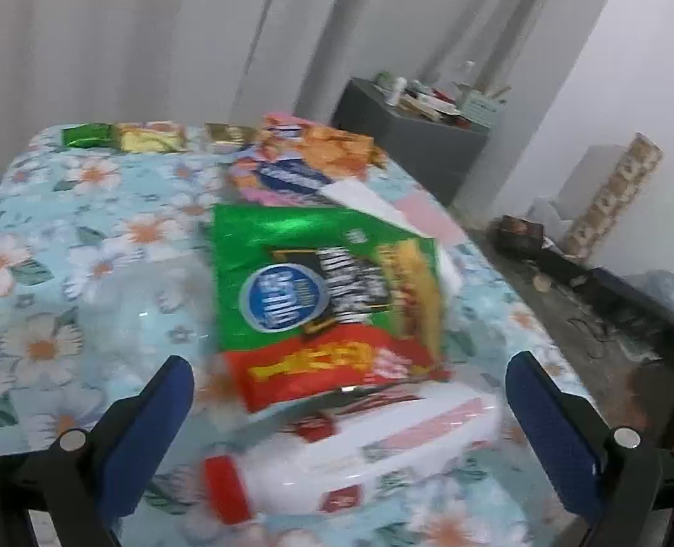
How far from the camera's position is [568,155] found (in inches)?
63.31

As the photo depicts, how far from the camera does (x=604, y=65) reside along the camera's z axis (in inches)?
47.91

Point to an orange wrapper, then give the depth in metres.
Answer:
(329, 149), 0.455 metres

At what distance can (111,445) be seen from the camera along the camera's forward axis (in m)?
0.066

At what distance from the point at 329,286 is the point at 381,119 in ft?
3.503

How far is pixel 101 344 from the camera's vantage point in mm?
231

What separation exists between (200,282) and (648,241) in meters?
1.944

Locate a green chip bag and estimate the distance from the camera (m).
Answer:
(322, 280), 0.273 m

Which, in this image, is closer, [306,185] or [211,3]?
[306,185]

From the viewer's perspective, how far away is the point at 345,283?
0.882 feet

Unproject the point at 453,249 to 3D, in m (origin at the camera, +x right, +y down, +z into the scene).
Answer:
(0.148, -0.031, 0.483)

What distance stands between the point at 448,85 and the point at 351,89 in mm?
430

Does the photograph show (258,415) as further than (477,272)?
No

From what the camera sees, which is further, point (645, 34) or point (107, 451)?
point (645, 34)

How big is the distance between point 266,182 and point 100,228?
164mm

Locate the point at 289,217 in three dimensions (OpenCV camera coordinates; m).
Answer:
(-0.038, -0.045, 0.313)

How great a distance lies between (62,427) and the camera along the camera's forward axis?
0.180 m

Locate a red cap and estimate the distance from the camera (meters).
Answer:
(228,489), 0.172 meters

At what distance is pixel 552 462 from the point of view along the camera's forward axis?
74 mm

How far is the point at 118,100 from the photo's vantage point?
2.928ft
